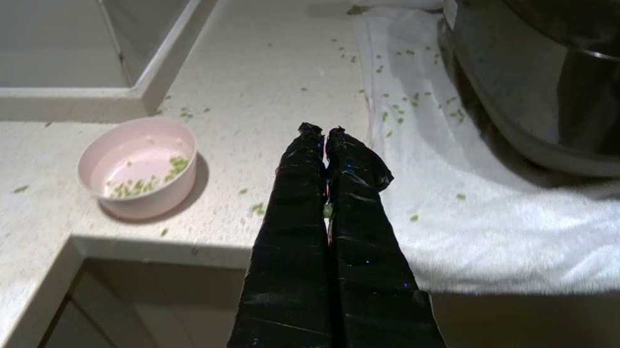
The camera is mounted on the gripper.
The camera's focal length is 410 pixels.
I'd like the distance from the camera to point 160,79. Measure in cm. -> Seen from the camera, point 160,79 lies at a depth of 53.6 cm.
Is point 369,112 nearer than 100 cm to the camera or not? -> Yes.
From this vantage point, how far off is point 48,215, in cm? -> From the lens, point 48,215 is about 41.2 cm away.
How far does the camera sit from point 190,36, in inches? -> Point 190,36 lies at roughly 25.4 in from the camera.
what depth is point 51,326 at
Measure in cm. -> From the lens, point 51,326 is about 37.5 cm away.
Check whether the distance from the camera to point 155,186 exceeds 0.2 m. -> Yes.
